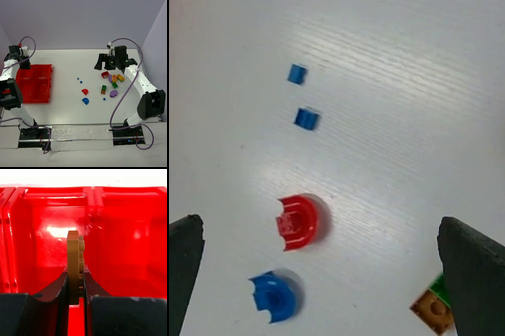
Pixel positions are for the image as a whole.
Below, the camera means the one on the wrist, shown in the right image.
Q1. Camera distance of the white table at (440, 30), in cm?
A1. 31.5cm.

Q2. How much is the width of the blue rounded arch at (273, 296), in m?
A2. 0.037m.

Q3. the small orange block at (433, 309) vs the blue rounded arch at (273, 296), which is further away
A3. The blue rounded arch.

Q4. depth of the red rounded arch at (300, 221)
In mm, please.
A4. 366mm.

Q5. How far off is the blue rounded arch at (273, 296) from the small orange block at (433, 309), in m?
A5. 0.149m.

